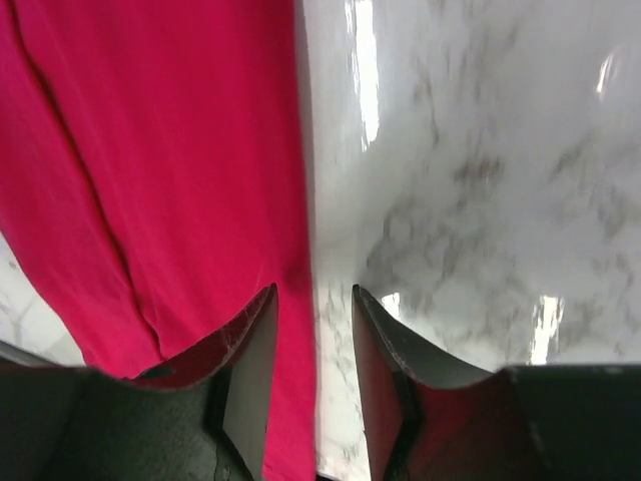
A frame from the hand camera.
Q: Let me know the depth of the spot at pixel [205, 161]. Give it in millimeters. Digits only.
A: 144
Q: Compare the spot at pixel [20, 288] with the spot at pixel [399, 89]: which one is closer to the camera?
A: spot at pixel [399, 89]
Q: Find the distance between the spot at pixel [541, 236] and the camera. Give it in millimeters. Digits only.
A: 108
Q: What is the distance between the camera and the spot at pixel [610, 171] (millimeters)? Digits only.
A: 92
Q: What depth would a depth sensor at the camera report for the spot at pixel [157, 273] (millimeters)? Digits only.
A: 196
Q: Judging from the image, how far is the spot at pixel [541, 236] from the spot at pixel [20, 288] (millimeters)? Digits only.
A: 374
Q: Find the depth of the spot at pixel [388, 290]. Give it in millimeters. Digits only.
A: 144
